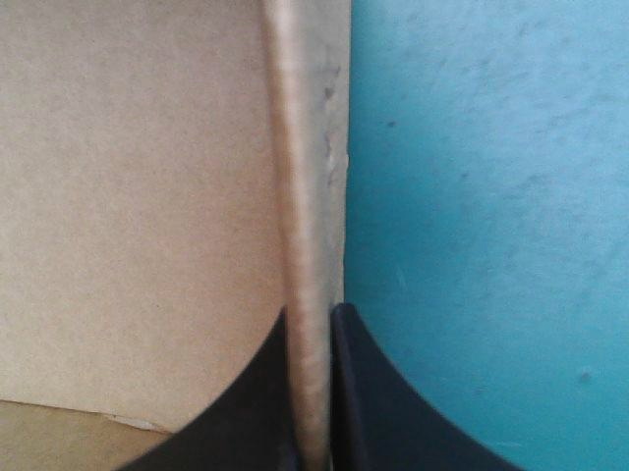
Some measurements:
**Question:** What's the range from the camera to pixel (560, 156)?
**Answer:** Pixel (560, 156) sits about 16.1 cm away.

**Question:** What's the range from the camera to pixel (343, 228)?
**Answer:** Pixel (343, 228) sits about 18.0 cm away.

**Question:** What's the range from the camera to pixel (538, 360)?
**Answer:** Pixel (538, 360) sits about 17.9 cm away.

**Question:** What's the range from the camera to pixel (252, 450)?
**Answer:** Pixel (252, 450) sits about 6.3 cm away.

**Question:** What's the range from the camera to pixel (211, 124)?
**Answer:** Pixel (211, 124) sits about 17.1 cm away.

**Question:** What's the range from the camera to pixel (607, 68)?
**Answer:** Pixel (607, 68) sits about 15.2 cm away.

